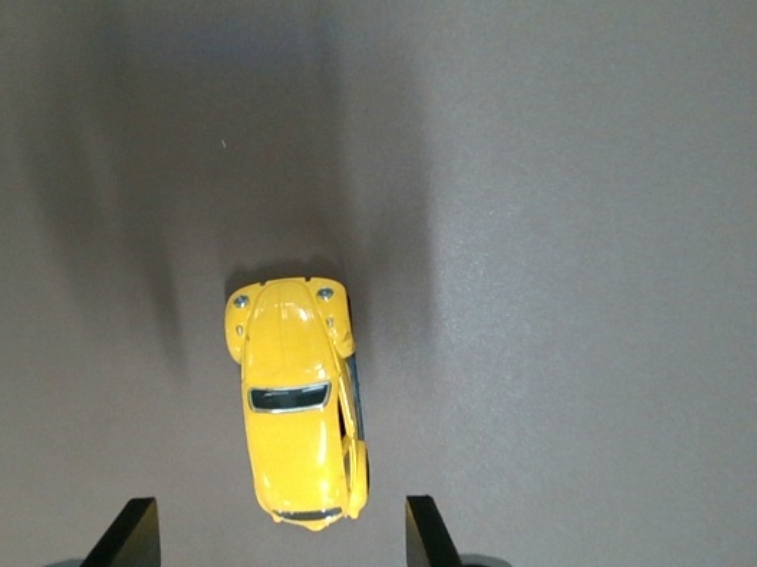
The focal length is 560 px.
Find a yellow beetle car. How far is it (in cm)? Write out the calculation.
Location: (289, 325)
Opposite edges: (282, 278), (313, 530)
Size in pixels = √((313 − 282)² + (530 − 278)²) = 254 px
Real size ≈ 9.6 cm
Depth = focal length × real size ÷ size in pixels = 560 × 9.6 ÷ 254 = 21.2 cm
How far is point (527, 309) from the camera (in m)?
0.212
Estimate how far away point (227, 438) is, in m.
0.240
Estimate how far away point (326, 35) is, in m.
0.191
